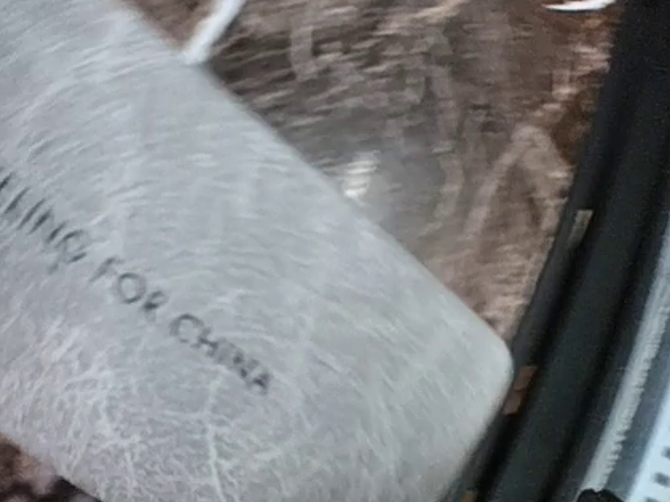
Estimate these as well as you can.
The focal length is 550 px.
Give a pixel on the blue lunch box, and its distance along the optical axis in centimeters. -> The camera can't see the blue lunch box from here.
How far back from the lens is the grey case at x=150, y=287, in centimeters? -> Around 7.9 centimeters.
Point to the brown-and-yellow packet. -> I can't tell, because I don't see any brown-and-yellow packet.
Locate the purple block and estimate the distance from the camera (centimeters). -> I don't see the purple block anywhere in the frame.
